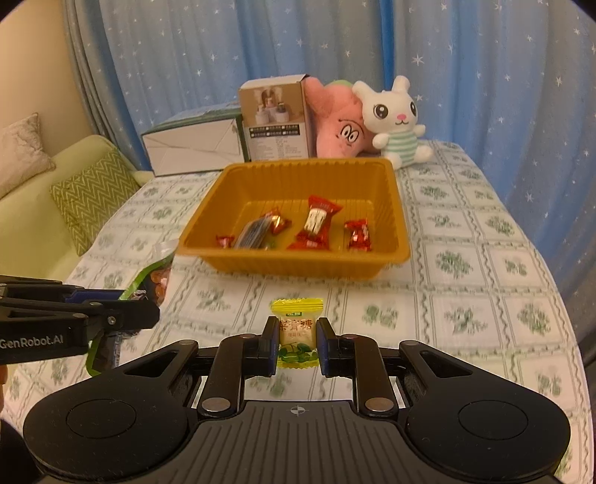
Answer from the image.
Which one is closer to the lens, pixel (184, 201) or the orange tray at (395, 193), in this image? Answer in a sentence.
That's the orange tray at (395, 193).
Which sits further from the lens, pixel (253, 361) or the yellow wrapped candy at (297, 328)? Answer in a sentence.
The yellow wrapped candy at (297, 328) is the farther one.
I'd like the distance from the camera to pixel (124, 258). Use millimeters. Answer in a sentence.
Its depth is about 421 millimetres.
